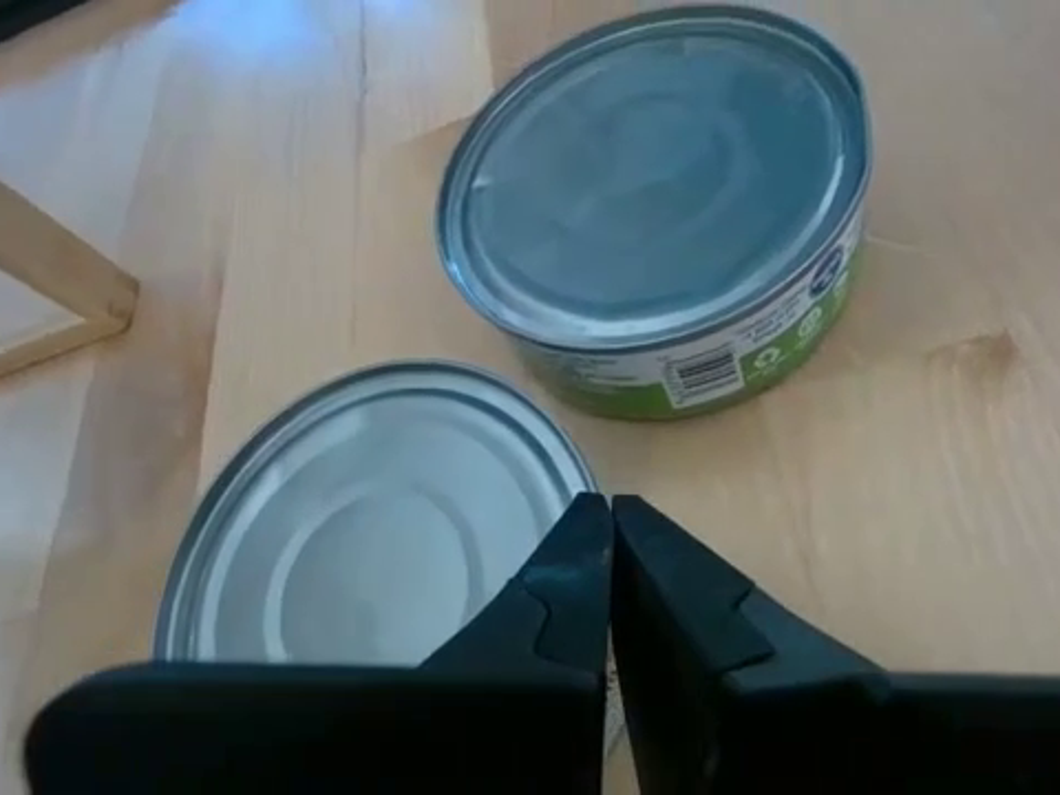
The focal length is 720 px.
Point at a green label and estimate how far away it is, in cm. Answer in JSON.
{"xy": [776, 356], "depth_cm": 13.3}
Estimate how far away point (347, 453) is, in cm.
13.3
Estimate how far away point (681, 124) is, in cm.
14.0
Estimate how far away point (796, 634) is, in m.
0.06
